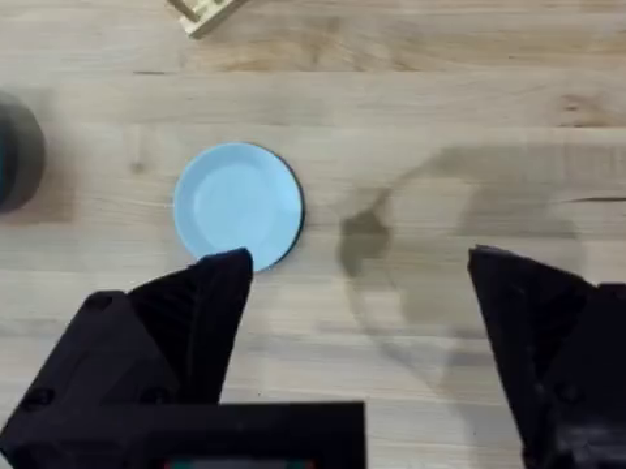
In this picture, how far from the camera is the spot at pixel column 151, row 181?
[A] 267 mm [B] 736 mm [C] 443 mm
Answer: [C]
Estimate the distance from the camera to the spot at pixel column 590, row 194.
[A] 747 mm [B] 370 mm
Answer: [B]
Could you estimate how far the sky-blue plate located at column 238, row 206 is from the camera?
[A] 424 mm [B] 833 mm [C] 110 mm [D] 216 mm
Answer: [A]
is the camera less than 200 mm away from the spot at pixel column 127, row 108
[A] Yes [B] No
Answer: [B]
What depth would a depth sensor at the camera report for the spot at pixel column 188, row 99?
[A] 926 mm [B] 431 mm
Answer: [B]
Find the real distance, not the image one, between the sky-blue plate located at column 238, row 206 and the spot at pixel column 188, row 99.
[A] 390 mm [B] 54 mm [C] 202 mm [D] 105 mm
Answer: [D]
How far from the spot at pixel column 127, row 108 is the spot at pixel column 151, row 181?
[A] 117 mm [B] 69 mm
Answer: [B]
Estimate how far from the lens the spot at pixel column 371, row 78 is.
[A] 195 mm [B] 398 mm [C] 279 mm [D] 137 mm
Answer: [B]
